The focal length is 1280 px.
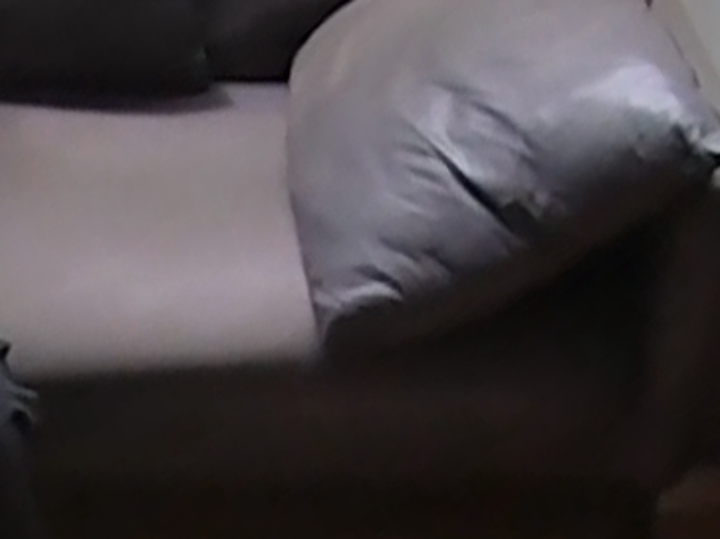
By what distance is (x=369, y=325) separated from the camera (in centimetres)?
106.8

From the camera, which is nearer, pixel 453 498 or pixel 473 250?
pixel 473 250

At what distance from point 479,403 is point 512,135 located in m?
0.28

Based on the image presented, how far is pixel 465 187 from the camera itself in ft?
3.39

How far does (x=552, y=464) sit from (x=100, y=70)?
0.58 metres

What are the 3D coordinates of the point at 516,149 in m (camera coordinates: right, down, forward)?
(0.125, -0.095, 1.017)

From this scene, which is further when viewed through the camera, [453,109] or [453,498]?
[453,498]

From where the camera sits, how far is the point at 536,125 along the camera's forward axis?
1016 mm

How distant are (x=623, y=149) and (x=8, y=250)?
1.850ft

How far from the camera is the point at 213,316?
3.661ft

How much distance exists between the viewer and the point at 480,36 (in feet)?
3.58

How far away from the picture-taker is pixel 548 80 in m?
1.03

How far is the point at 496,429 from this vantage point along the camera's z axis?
46.89 inches

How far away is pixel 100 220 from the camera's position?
121.0 centimetres

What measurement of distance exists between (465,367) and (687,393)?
230 mm

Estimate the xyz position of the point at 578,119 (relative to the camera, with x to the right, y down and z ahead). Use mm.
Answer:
(171, -117, 1000)

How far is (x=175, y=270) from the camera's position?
117.6 centimetres

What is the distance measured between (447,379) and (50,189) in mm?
413

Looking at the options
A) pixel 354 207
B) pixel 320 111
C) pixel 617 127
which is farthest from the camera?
pixel 320 111

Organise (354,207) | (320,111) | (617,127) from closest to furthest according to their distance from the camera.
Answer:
(617,127), (354,207), (320,111)

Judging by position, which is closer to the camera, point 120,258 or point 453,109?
point 453,109

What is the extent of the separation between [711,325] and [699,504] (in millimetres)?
254

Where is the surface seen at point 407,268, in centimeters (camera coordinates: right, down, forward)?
(3.9, -0.1, 103.9)
